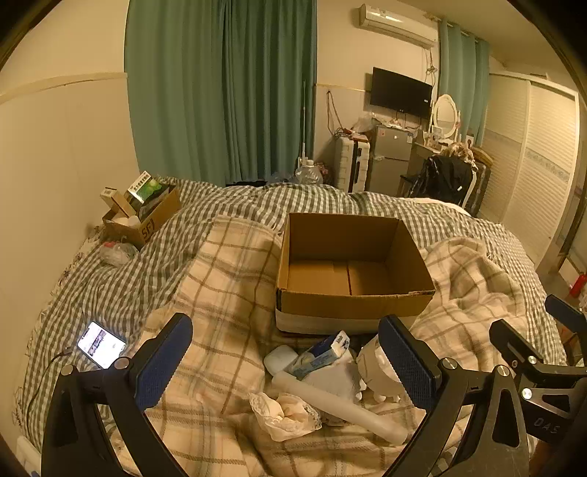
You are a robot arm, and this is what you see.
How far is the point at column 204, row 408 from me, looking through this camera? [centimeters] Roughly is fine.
roughly 19 cm
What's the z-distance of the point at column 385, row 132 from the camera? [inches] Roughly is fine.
roughly 68 in
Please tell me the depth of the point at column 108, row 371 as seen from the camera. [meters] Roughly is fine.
roughly 0.05 m
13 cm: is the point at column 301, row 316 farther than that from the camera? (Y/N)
Y
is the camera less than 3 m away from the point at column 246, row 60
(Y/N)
Y
